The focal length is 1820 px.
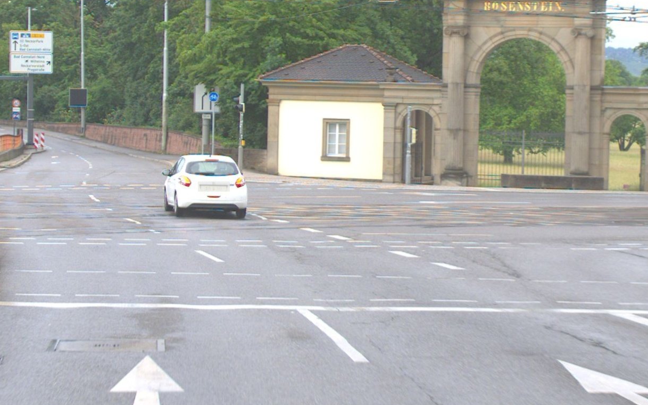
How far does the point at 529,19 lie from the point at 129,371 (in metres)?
60.2

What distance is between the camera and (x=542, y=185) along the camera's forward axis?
209 ft

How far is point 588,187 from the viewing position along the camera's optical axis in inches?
2548

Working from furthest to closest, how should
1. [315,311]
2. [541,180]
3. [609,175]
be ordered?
[609,175] > [541,180] > [315,311]

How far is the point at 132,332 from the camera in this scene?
660 inches

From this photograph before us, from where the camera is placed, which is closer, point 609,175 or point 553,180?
point 553,180

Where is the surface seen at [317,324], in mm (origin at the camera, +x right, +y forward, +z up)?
(-63, 17924, -1188)

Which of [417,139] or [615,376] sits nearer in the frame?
[615,376]

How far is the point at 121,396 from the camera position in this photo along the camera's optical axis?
12.5 metres

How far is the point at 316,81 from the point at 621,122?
1325cm

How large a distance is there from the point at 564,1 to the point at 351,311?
5346 centimetres

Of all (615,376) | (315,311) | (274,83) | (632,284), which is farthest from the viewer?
(274,83)

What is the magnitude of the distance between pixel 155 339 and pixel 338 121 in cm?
6117

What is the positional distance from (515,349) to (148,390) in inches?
172

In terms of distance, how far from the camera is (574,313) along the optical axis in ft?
67.1

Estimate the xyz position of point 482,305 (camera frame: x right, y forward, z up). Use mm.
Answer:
(1832, 21115, -1181)

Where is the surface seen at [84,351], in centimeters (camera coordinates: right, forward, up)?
(-199, 1512, -123)

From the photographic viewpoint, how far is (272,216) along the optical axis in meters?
45.9

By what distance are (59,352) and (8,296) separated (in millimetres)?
5752

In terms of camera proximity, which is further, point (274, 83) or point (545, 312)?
point (274, 83)

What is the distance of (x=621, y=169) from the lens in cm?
7208

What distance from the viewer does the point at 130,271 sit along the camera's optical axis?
2575 centimetres

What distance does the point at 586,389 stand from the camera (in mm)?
13193
